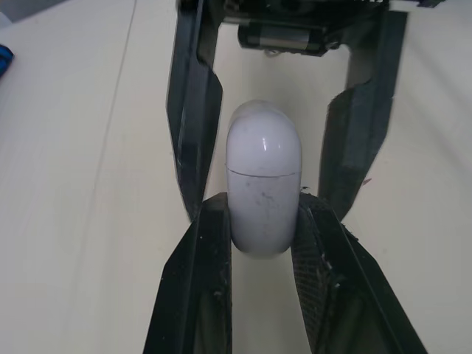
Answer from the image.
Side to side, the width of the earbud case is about 2.0cm.
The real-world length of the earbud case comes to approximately 4.6cm.
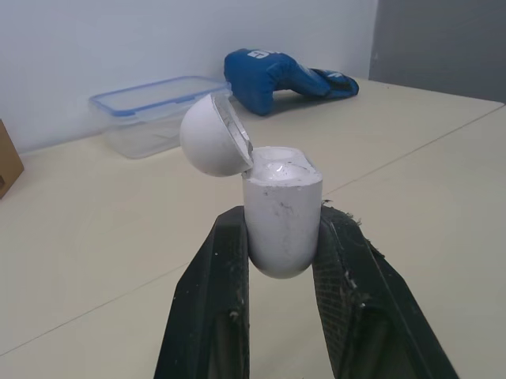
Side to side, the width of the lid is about 1.6cm.
